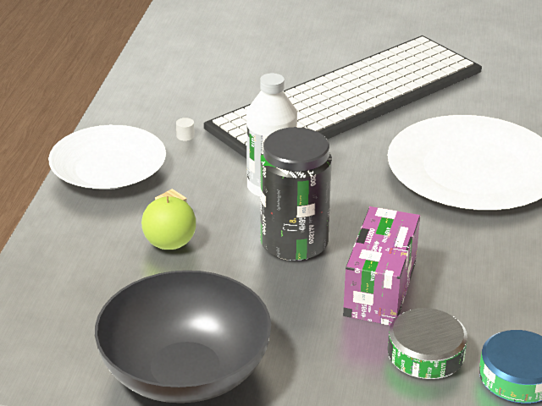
### The can at pixel (427, 343) is it farther from camera than the plate at pixel (469, 161)? Return a boolean.
False

### The spot at (334, 154) is it farther from camera than the bowl at pixel (183, 335)? Return a boolean.
True

### The spot at (400, 52) is it farther from camera than the spot at (484, 190)? Return a boolean.
True

### The spot at (55, 139) is it farther from camera than the spot at (509, 378)? Return a boolean.
True

### Along the viewing direction, how far away is the spot at (117, 282)? Report lengths in cm. Leave out the unit.
142

### is the spot at (466, 189) further away than 220 cm from cam
Return a boolean.
False

### What's the distance between the can at pixel (427, 343) and the spot at (117, 282)? Report lengths in cm. Leave out the unit.
38

